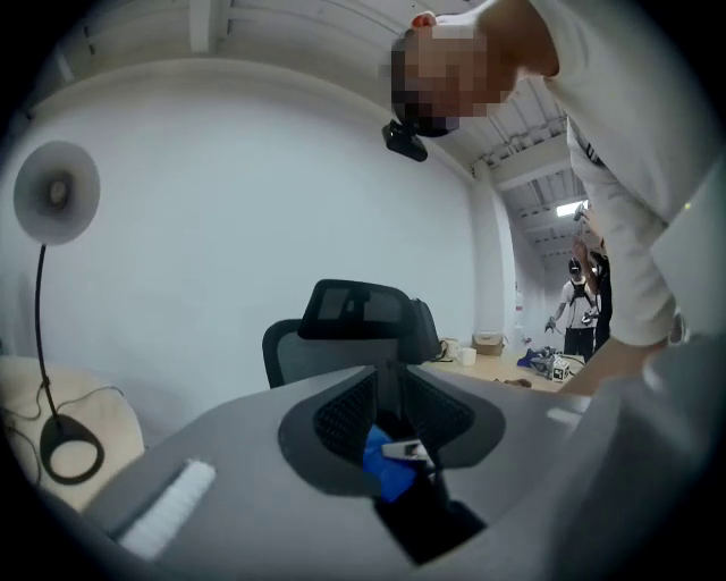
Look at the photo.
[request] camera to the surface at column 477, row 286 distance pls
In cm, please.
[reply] Roughly 168.9 cm from the viewpoint.
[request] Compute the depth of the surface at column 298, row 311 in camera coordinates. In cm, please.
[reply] I'd estimate 81.8 cm.
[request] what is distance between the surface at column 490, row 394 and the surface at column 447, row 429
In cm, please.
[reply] 2.7 cm or so.
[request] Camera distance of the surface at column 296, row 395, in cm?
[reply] Roughly 7.1 cm.
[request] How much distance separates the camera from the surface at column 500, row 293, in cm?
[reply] About 151.3 cm.
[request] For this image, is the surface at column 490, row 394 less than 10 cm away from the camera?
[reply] Yes
